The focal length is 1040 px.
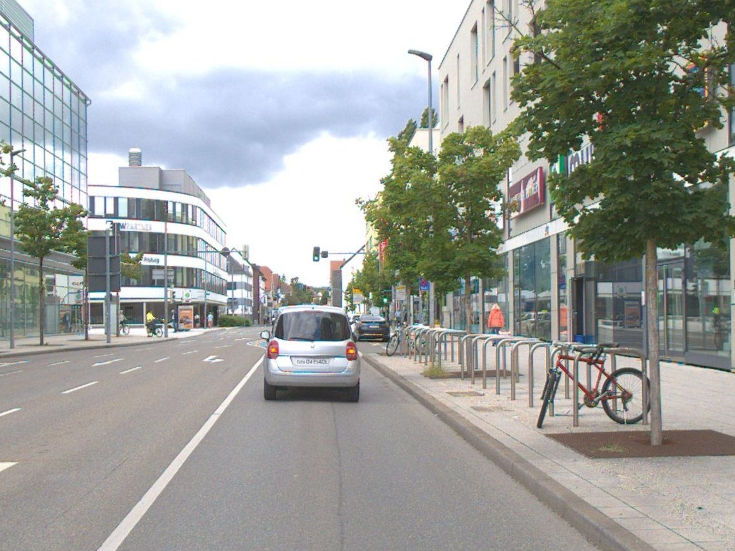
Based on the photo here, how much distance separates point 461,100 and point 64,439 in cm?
4750

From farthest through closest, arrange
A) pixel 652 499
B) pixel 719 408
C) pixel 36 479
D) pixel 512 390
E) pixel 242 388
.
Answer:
pixel 242 388 > pixel 512 390 > pixel 719 408 > pixel 36 479 > pixel 652 499

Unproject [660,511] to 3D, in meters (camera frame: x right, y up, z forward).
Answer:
(2.12, -1.63, 7.61)

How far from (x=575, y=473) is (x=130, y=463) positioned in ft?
14.3

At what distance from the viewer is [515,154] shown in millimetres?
21597

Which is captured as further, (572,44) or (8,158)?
(8,158)

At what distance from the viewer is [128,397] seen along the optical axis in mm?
18551

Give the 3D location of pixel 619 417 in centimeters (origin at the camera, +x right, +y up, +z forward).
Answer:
(311, -167, 1302)

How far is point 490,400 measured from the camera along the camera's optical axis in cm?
1682

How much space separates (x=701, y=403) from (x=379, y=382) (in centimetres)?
874

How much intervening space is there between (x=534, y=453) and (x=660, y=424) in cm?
297

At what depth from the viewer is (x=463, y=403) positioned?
16315 millimetres

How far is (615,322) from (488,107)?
23.5m

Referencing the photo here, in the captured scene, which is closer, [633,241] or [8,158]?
[633,241]

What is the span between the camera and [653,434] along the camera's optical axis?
38.7 ft

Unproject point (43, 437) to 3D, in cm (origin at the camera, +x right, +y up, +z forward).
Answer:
(-402, -191, 1270)

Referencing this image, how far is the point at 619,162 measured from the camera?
34.5 ft

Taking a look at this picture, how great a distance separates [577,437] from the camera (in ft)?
39.3

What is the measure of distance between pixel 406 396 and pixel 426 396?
1.58 m

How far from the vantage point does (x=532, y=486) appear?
371 inches

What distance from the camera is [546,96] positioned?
11.2 metres

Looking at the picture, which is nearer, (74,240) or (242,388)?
(242,388)

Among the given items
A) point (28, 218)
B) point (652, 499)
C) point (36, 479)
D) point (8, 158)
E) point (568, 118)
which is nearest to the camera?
point (652, 499)
